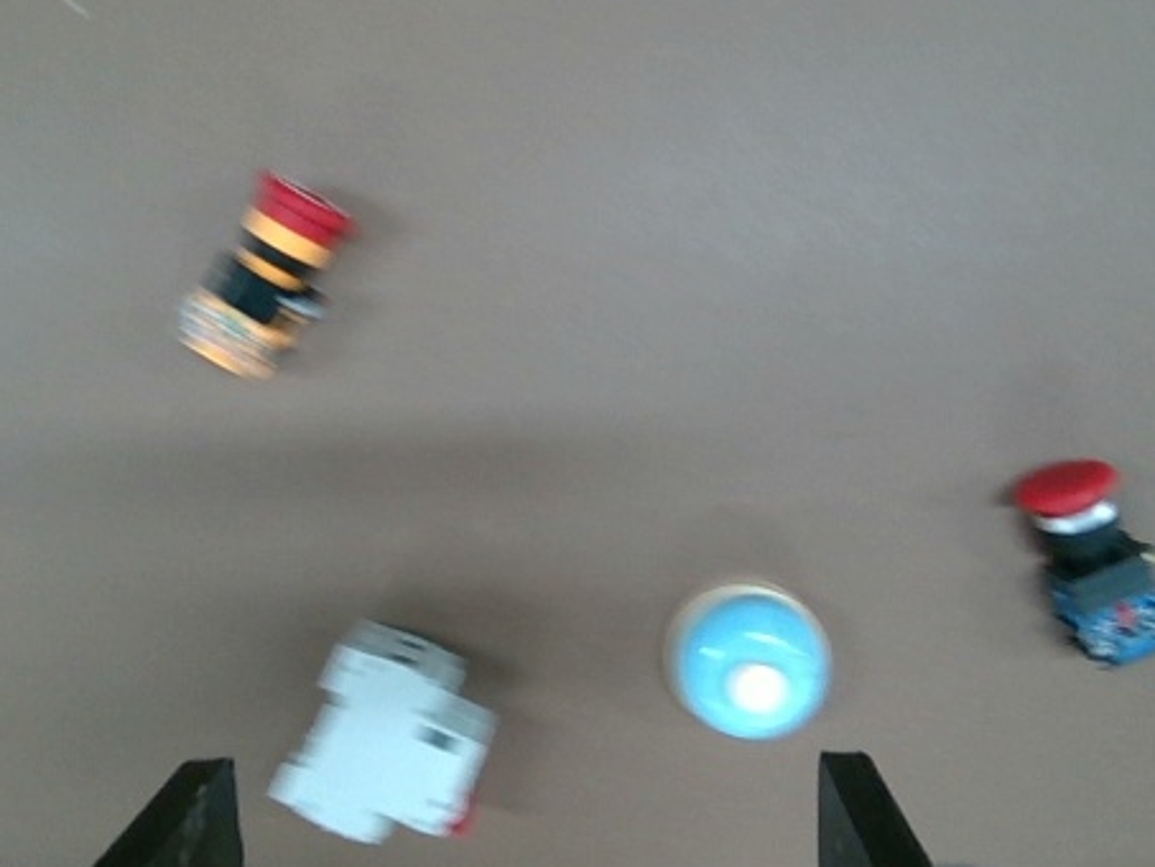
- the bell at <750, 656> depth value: 38.4 cm
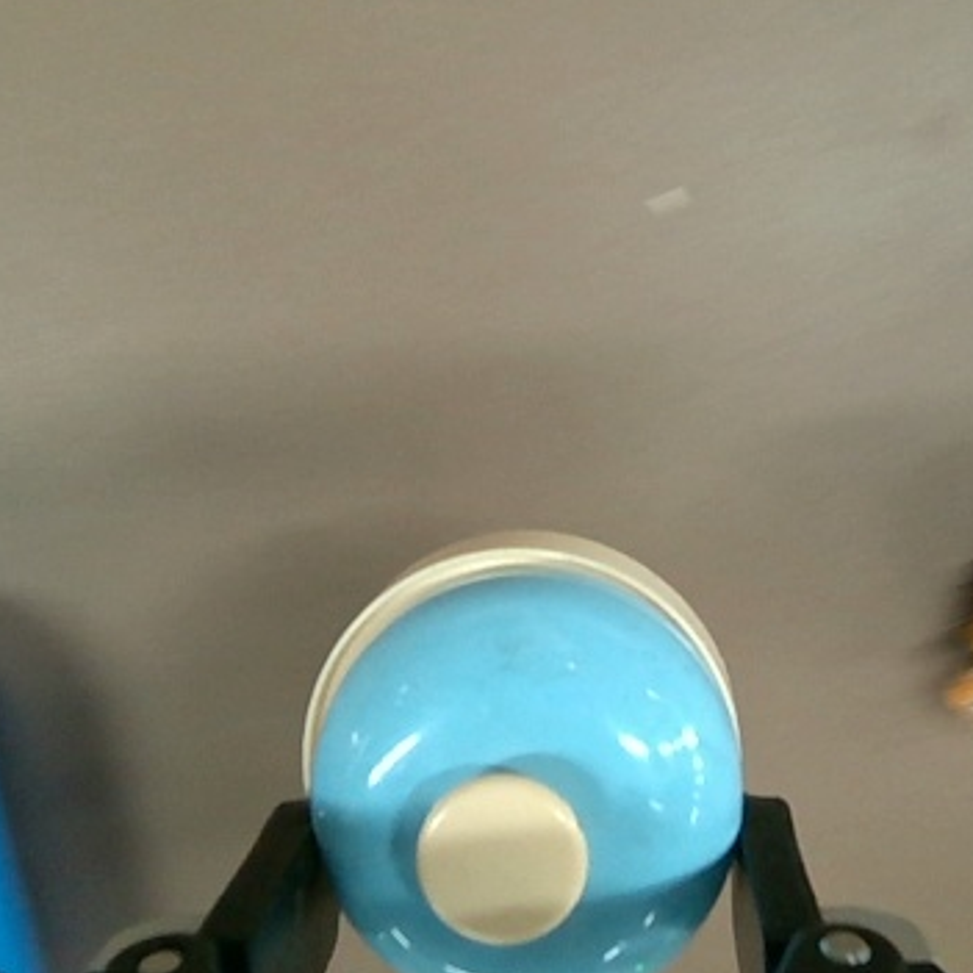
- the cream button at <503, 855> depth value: 12.5 cm
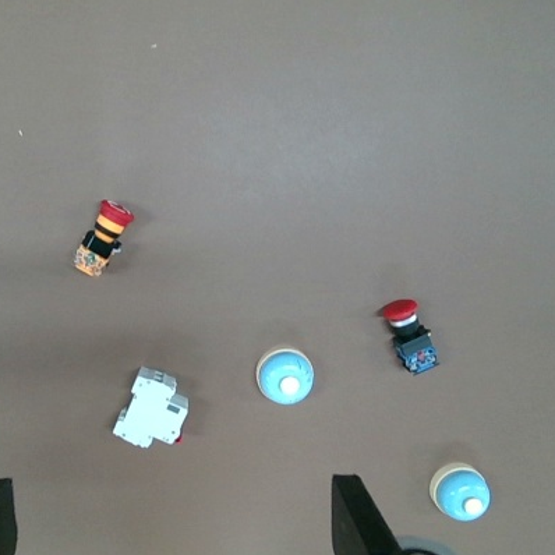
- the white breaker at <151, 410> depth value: 58.9 cm
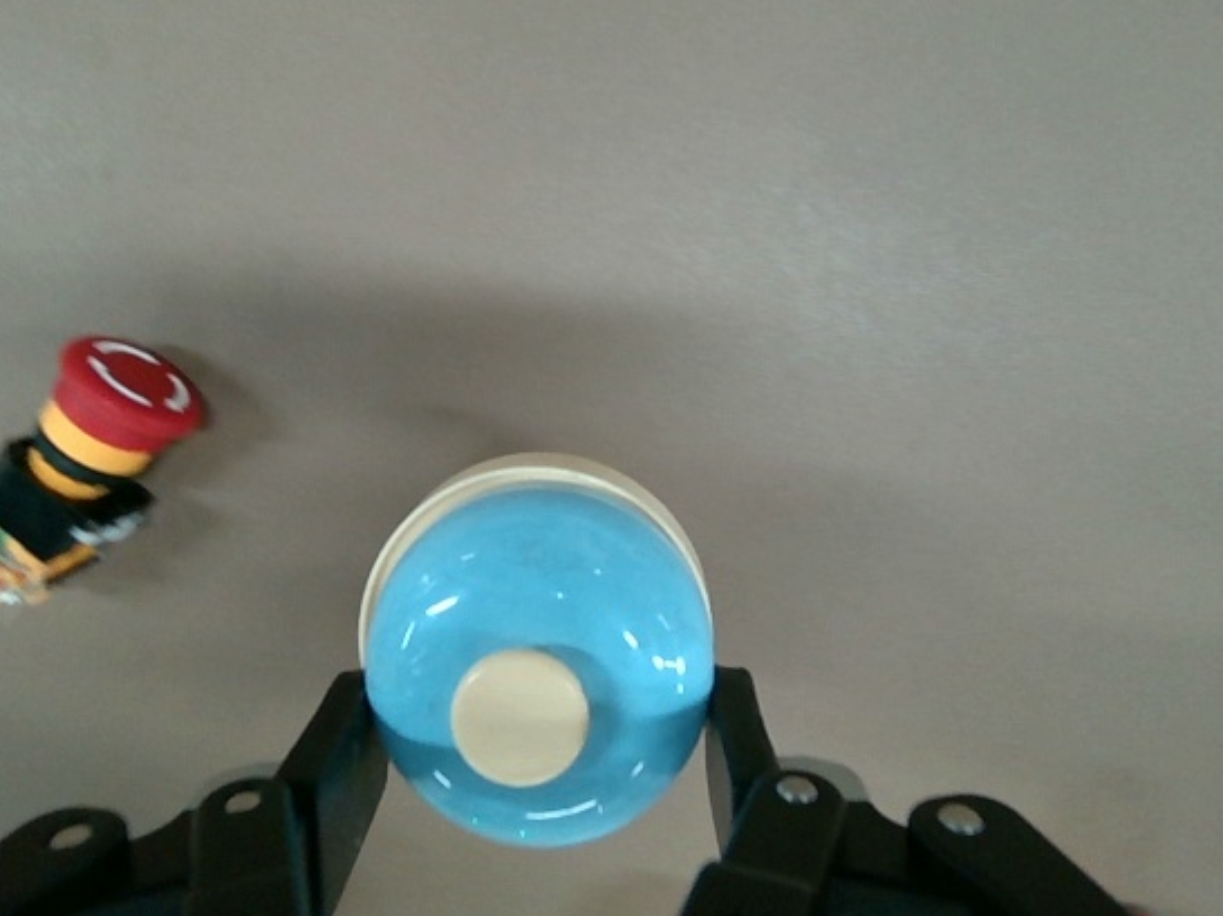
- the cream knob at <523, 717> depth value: 12.5 cm
